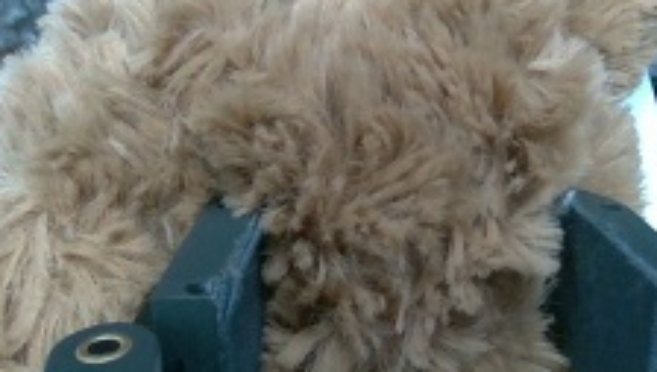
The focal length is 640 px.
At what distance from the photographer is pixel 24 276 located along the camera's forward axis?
0.287 ft

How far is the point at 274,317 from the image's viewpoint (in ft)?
0.280

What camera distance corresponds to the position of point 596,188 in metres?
0.097

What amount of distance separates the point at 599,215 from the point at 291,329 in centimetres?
4.5

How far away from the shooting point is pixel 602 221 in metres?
0.083

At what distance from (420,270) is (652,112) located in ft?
0.484

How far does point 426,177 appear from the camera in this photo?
0.084 meters

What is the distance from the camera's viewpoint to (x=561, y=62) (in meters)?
0.090

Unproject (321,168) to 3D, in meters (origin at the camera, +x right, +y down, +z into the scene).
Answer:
(-0.001, -0.002, 0.083)

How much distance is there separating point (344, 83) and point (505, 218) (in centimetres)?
2.9

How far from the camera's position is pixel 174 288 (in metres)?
0.069

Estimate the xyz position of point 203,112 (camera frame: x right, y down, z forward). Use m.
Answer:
(-0.017, -0.010, 0.087)

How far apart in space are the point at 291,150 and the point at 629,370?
0.049 m

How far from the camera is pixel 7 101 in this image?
9.8 centimetres

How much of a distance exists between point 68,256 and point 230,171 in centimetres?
2.5

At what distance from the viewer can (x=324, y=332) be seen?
0.272 feet

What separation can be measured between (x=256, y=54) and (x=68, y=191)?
1.29 inches

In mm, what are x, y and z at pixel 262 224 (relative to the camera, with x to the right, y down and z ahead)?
(-9, 5, 85)
